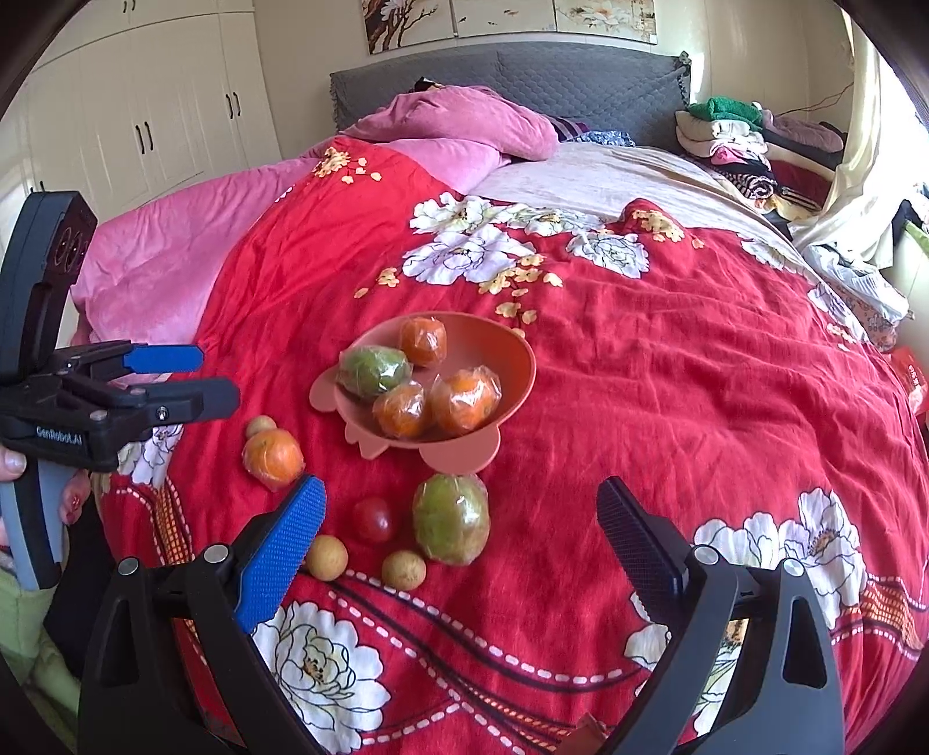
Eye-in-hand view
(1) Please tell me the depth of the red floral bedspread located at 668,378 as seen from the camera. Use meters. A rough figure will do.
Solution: I'd say 0.24 m.
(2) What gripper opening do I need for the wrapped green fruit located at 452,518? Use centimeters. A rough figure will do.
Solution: It's about 4 cm across.
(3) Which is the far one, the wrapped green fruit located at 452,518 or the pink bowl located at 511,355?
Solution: My answer is the pink bowl.
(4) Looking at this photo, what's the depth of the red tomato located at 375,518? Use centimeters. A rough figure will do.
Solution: Somewhere near 19 cm.
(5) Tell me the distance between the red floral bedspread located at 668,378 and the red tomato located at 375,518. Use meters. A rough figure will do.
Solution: My estimate is 0.23 m.
